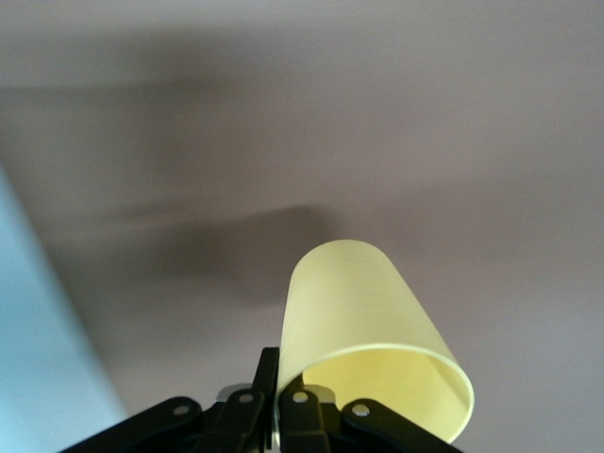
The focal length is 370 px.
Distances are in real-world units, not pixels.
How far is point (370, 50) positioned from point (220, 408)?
195mm

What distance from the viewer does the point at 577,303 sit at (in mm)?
373

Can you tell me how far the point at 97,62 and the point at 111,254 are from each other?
12.0cm

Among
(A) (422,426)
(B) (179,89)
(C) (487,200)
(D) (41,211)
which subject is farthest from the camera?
(C) (487,200)

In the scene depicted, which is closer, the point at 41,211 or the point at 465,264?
the point at 41,211

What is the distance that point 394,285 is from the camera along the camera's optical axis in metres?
0.17

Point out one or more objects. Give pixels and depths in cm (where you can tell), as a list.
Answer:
- cup (363, 321): 13.3 cm
- clear bin (38, 368)

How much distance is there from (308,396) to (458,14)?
21.6cm

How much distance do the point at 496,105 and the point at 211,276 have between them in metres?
0.23

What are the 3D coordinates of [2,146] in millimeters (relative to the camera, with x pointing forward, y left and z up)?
(199, 166, 46)

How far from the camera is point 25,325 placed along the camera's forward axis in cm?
25.8

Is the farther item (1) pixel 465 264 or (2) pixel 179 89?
(1) pixel 465 264

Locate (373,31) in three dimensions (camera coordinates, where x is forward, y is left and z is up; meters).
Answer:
(0.203, -0.038, 0.111)

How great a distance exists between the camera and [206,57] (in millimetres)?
194

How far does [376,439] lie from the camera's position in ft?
0.32

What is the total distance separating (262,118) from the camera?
0.711ft

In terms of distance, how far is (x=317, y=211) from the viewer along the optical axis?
0.26 m

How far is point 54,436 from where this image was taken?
0.33 metres
